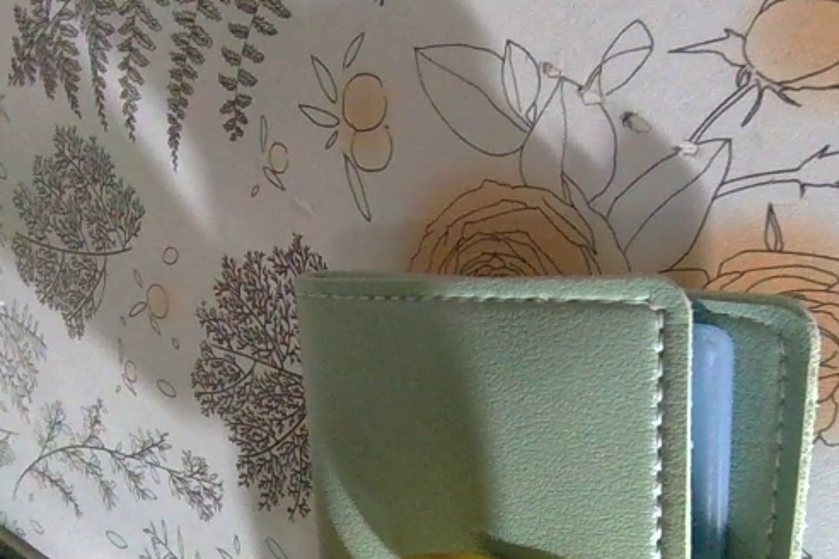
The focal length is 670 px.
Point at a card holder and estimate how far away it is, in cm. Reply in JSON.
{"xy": [502, 418], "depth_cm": 9.4}
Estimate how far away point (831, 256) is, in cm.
8.1
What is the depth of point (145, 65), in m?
0.154
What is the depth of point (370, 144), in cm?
11.9
